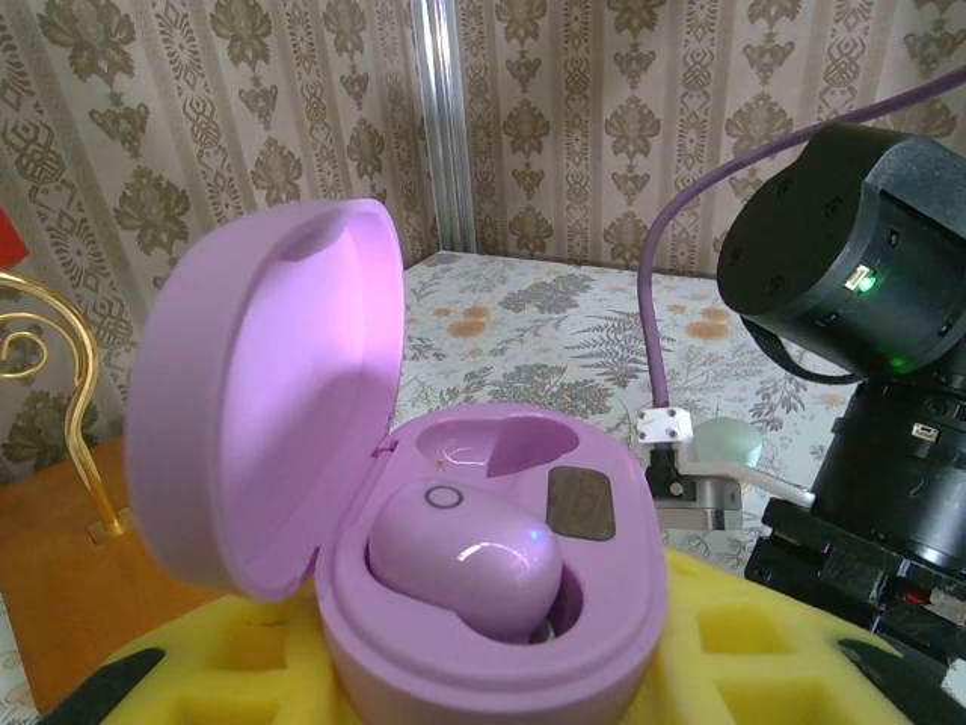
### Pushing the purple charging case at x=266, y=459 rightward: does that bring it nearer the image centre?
Yes.

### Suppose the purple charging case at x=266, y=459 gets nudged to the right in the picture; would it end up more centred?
Yes.

